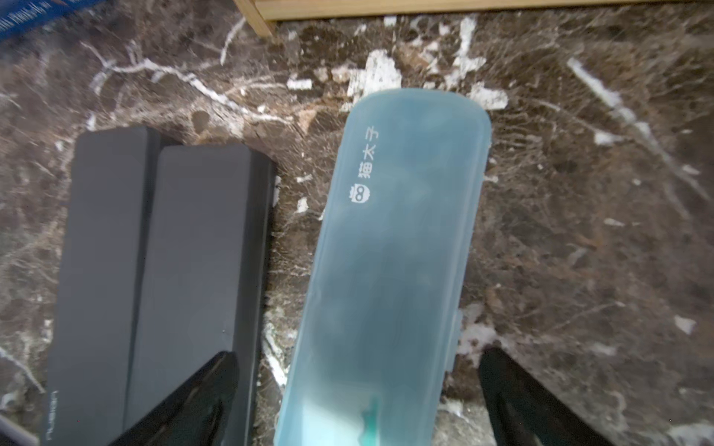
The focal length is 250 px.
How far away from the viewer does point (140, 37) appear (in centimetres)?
20.8

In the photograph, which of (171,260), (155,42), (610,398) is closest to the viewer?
(610,398)

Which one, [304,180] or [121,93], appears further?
[121,93]

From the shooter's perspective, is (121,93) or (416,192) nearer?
(416,192)

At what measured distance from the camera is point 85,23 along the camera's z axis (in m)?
0.226

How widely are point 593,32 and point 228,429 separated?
26.9 centimetres

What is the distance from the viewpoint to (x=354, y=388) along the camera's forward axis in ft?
0.394

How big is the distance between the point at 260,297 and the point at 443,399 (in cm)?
11.2

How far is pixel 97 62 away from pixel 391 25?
25.6cm

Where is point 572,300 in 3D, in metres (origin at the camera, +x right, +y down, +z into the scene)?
(0.104, 0.034, 0.119)

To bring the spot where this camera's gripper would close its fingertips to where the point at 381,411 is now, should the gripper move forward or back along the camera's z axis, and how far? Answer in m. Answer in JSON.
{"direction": "forward", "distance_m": 0.021}

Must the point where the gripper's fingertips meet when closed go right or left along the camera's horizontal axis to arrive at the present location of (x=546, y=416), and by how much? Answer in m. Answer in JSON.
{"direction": "right", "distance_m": 0.050}

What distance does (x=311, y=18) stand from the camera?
0.169 metres

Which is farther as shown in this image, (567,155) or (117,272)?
(117,272)

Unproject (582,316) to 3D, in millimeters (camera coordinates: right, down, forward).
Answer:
(108, 41, 118)

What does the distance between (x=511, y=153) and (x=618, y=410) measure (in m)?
0.119

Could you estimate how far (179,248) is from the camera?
0.144 meters

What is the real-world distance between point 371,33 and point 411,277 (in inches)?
5.60

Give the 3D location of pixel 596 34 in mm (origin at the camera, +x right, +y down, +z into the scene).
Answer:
(124, -90, 128)

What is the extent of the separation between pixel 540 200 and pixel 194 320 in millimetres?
192

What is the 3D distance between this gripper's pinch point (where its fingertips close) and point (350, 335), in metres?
0.028

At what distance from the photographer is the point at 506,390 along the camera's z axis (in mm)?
77

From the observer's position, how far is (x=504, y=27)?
5.45 inches

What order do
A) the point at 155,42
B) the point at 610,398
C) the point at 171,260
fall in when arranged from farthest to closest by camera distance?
the point at 155,42, the point at 171,260, the point at 610,398

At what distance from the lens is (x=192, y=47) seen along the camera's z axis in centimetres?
19.3

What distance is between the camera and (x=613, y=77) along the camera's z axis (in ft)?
0.407

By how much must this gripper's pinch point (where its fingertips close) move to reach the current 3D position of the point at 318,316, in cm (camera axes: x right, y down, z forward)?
(-1.8, -0.7, 3.3)
